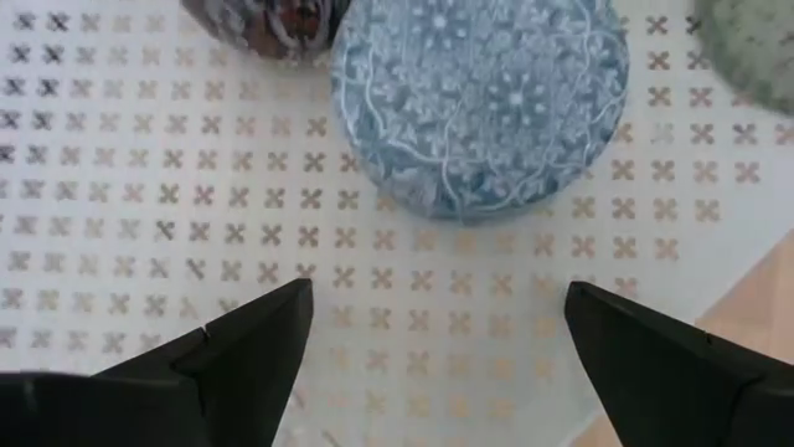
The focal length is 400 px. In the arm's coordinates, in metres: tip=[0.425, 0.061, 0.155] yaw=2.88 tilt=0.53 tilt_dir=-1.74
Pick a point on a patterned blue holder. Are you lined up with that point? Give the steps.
Patterned blue holder: at (480, 82)
Where the gripper would land: (437, 298)
Gap right in the picture ~ 0.009 m
Gap up in the picture ~ 0.044 m
Picture right, in the arm's axes = (cos(yaw), sin(yaw)) = (cos(2.88), sin(2.88)) = (-0.966, 0.259)
Picture up, in the arm's axes = (-sin(yaw), cos(yaw)) = (-0.259, -0.966)
Move = gap right * picture right + gap up * picture up = 0.009 * (-0.966, 0.259) + 0.044 * (-0.259, -0.966) = (-0.020, -0.040) m
New position = tip + move = (0.425, 0.061) + (-0.020, -0.040) = (0.405, 0.021) m
Distance to move = sqrt((-0.020)**2 + (-0.040)**2) = 0.045 m
Lined up (within 0.02 m)? 0.045 >= 0.02, so no
